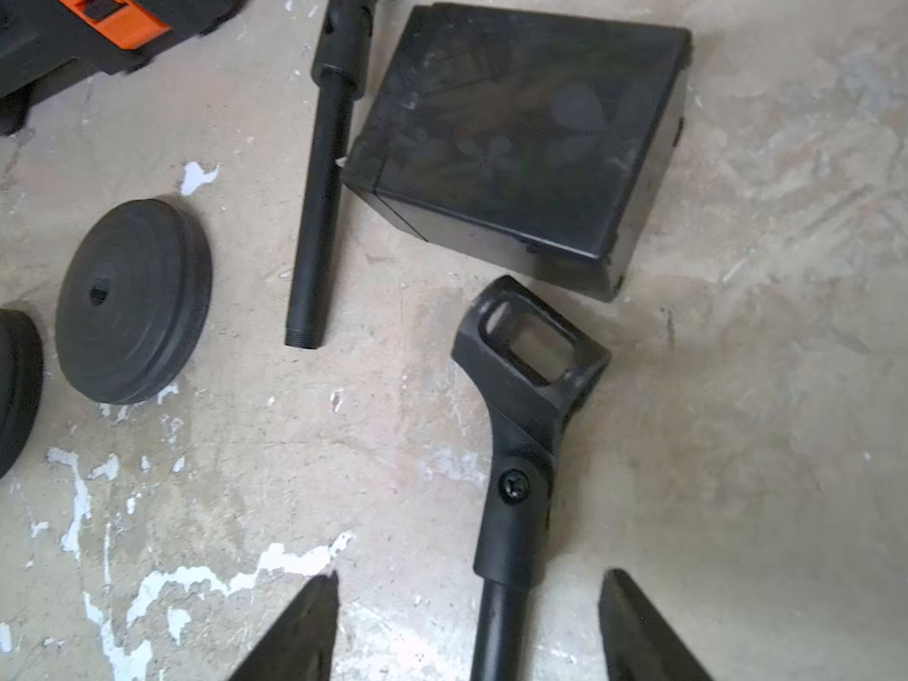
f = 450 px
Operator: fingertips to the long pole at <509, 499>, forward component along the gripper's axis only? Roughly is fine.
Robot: 5 centimeters
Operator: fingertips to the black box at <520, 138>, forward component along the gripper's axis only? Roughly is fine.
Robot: 9 centimeters
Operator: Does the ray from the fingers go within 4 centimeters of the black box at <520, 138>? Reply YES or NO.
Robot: NO
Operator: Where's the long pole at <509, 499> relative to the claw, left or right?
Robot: right
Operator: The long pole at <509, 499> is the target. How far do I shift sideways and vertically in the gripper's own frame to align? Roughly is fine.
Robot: right by 1 centimeter / down by 2 centimeters
